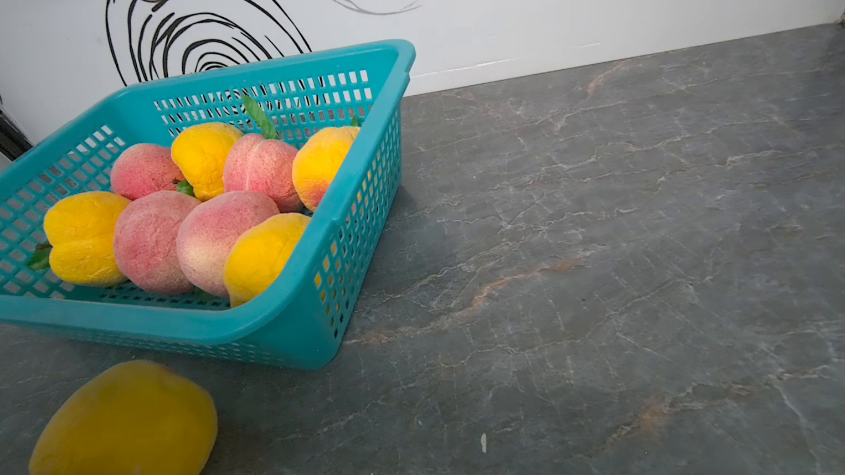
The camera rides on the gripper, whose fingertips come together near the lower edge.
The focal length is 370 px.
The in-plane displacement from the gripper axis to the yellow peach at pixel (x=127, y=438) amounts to 148 mm to the left and 66 mm down.
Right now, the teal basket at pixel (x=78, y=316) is 184 mm from the gripper tips.
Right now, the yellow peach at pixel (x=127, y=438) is 172 mm from the gripper tips.
